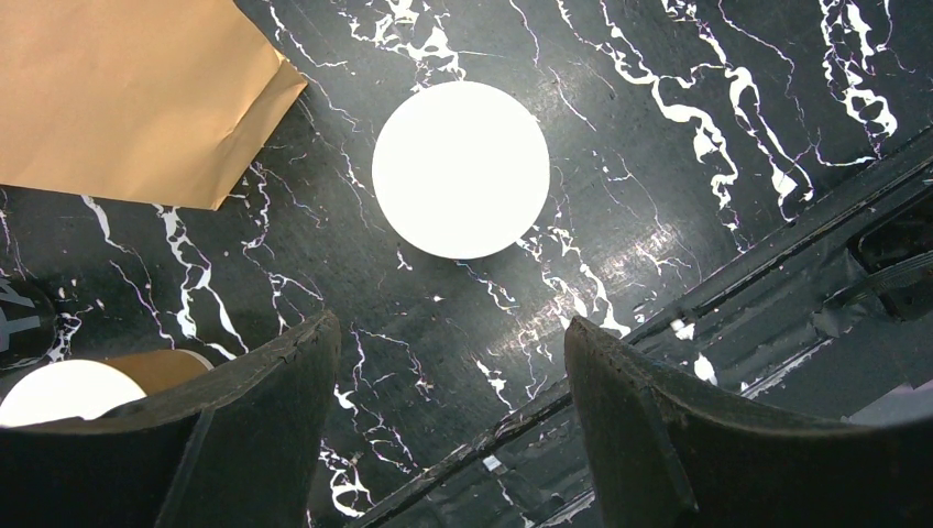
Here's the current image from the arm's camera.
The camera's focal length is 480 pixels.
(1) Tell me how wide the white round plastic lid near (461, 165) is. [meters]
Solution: 0.087
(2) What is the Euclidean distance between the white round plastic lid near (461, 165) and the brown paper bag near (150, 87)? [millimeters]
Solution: 145
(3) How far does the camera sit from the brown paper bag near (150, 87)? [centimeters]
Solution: 20.9
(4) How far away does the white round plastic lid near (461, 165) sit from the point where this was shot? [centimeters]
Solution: 23.7
